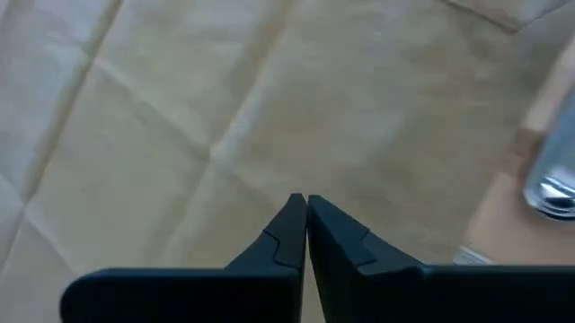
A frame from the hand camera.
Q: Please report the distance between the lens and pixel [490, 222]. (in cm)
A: Maybe 10.8 cm.
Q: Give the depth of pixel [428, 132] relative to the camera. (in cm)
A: The depth is 11.8 cm.
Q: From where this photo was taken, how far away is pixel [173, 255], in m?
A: Around 0.164 m.
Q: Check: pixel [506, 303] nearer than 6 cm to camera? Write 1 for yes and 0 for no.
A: 1
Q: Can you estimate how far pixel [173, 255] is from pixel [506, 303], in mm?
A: Approximately 161 mm.
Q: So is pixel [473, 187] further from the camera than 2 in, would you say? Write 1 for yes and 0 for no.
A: 1
